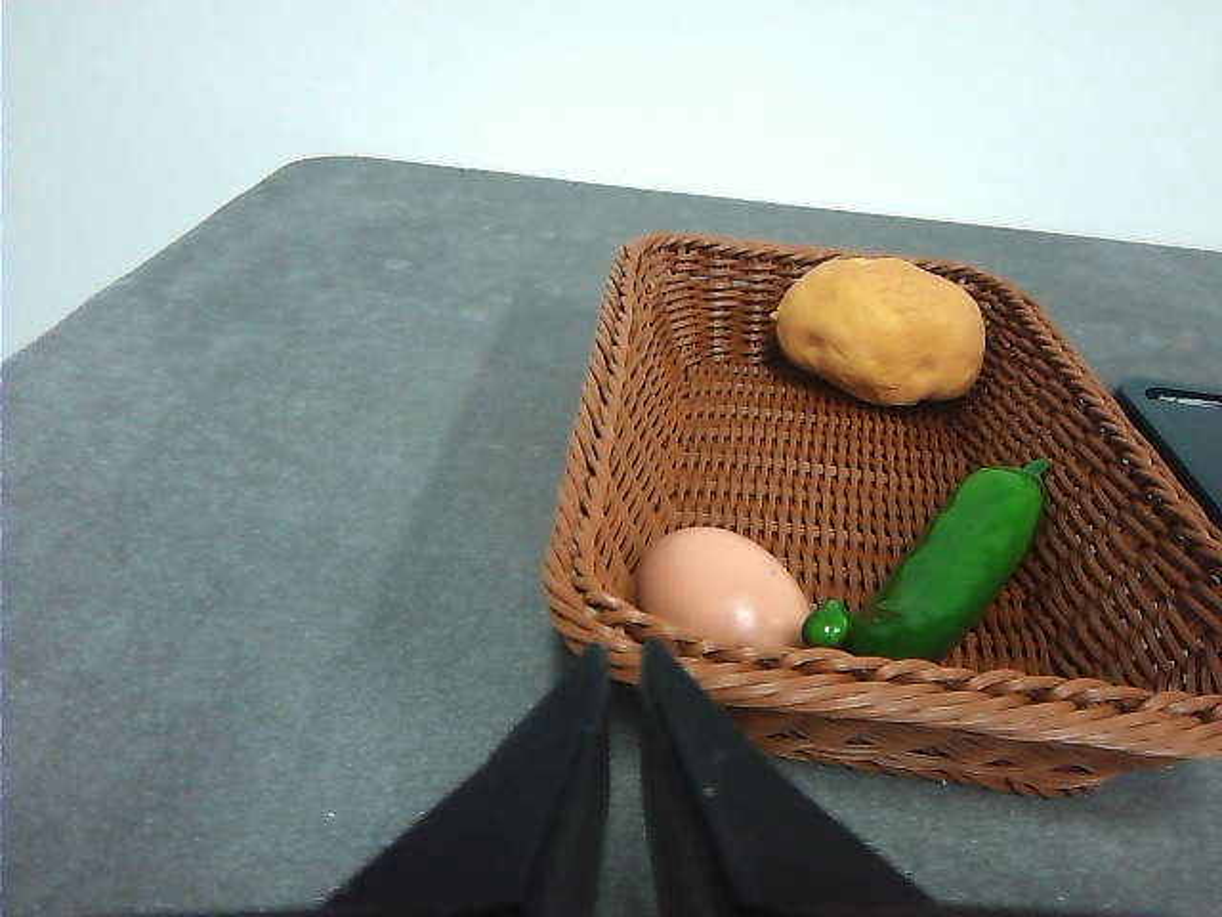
Input: Check whether the width of the orange-yellow fruit is under 30 mm. (Y/N)
Output: N
Input: how long is the orange-yellow fruit actually, not in the image
Use millimeters.
Output: 91
Input: The green pepper at (946, 562) from the wicker basket at (631, 440), distance in millimeters?
Output: 110
Input: What's the depth of the wicker basket in this frame in millimeters?
Output: 301
Input: What depth does the camera see the orange-yellow fruit at in millimeters?
Output: 371
